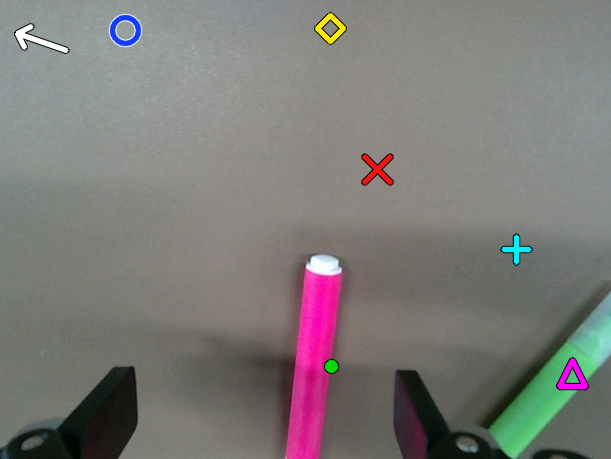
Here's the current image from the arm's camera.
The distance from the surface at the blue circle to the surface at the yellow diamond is 8.6 centimeters.
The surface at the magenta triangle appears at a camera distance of 19.0 centimeters.
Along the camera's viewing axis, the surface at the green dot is 20.5 centimeters out.
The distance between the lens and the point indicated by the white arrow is 18.5 centimeters.
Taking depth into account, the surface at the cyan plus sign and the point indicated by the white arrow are 23.4 centimeters apart.
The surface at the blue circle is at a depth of 18.3 centimeters.
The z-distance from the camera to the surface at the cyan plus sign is 19.3 centimeters.
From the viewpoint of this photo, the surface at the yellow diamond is 18.0 centimeters away.
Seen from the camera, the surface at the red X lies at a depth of 18.9 centimeters.
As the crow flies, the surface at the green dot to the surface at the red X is 9.2 centimeters.
